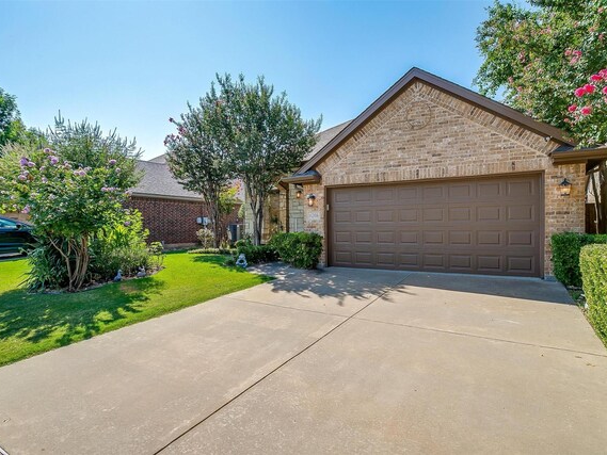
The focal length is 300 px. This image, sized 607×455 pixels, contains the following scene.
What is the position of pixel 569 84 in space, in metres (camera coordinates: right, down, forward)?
(4.81, -2.59, 5.14)

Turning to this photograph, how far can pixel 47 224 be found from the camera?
19.8ft

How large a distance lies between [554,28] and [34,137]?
18161 mm

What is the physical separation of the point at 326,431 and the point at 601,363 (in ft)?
9.59

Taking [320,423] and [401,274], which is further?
[401,274]

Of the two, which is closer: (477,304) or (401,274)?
(477,304)

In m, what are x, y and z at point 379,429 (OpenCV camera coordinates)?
(0.54, 1.45, 2.09)

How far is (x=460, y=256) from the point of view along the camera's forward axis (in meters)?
7.44

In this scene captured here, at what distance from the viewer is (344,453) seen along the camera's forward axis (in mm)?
1890

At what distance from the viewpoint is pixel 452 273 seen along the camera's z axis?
7.52 metres

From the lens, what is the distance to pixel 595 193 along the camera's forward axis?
8.84 metres

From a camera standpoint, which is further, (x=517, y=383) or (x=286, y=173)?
(x=286, y=173)

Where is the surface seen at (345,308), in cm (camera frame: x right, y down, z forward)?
(71, 136, 497)

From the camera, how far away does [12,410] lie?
8.25 feet

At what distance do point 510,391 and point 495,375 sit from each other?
266mm

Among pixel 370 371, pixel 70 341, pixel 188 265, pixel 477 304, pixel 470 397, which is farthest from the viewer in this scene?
pixel 188 265

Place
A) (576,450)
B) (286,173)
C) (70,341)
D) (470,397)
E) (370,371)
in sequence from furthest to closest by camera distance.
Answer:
(286,173) > (70,341) > (370,371) > (470,397) > (576,450)

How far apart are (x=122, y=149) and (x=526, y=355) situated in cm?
1535

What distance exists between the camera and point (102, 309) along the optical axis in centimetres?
523

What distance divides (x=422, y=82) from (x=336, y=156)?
2.99 meters

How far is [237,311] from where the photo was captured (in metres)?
5.01

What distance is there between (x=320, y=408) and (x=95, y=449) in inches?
61.1

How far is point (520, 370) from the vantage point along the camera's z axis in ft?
9.20
